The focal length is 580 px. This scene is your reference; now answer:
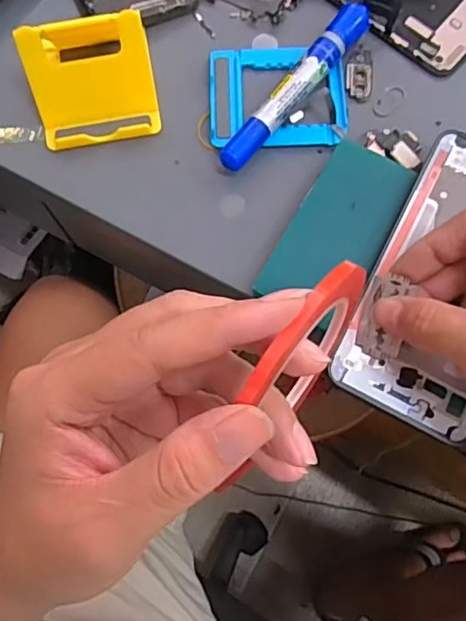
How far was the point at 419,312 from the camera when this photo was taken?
262mm

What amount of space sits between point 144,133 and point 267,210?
90 millimetres

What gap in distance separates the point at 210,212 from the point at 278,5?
6.02 inches

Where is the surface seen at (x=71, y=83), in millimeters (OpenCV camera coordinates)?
(-94, -132, 330)

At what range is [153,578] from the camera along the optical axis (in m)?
0.52

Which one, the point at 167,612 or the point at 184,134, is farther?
the point at 167,612

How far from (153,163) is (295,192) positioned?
8.9 centimetres

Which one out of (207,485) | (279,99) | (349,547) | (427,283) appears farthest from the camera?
(349,547)

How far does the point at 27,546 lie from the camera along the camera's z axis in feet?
0.67

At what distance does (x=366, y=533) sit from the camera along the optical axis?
966 mm

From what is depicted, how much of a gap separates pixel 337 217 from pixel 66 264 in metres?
0.58

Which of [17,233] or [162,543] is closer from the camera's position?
[162,543]

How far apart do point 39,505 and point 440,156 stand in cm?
26.8

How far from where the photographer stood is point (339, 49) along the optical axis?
1.138 ft

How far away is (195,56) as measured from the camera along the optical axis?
14.38 inches

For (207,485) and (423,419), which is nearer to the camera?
(207,485)

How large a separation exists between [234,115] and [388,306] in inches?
6.09

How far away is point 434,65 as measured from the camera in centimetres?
36.0

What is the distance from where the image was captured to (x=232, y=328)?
0.633ft

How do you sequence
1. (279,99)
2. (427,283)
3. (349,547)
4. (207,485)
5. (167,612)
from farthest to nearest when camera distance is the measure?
1. (349,547)
2. (167,612)
3. (279,99)
4. (427,283)
5. (207,485)

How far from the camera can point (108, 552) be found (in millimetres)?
191

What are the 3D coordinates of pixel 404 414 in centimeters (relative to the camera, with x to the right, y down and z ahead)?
(8.5, 5.2, 29.2)

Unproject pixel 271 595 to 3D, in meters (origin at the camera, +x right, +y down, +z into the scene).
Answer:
(0.061, 0.454, 0.950)
